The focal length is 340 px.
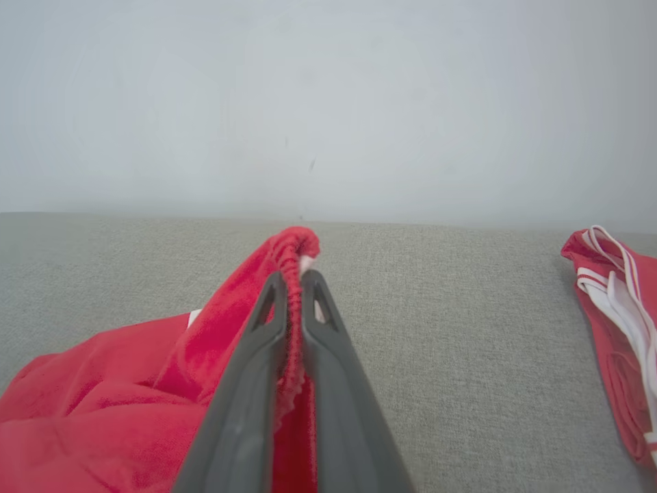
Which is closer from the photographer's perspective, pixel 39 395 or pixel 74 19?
pixel 39 395

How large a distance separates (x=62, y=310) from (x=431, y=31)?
452 mm

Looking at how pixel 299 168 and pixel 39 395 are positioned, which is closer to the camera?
pixel 39 395

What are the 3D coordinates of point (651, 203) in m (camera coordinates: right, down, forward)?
(0.389, -0.052, 0.411)

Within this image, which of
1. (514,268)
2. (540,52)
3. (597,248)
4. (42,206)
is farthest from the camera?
(42,206)

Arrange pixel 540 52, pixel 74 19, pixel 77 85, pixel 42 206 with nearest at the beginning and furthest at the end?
pixel 540 52, pixel 74 19, pixel 77 85, pixel 42 206

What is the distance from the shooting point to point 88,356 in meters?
0.203

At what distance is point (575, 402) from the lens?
181mm

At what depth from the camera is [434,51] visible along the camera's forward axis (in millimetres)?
372

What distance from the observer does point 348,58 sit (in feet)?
1.285

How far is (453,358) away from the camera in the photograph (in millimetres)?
209

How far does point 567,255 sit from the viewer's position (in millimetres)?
259

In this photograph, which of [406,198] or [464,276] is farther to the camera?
[406,198]

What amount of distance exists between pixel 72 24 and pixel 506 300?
60.4 cm

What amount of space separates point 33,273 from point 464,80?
50.9 centimetres

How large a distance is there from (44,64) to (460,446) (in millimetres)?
679

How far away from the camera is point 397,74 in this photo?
1.283ft

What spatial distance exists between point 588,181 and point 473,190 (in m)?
0.127

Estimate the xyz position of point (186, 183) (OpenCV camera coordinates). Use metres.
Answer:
(-0.230, -0.103, 0.530)

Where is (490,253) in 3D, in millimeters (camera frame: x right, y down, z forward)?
(141, 6, 298)

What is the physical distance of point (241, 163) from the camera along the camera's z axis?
0.492 meters

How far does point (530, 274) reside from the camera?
10.63 inches

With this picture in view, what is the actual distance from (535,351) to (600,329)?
0.044 meters
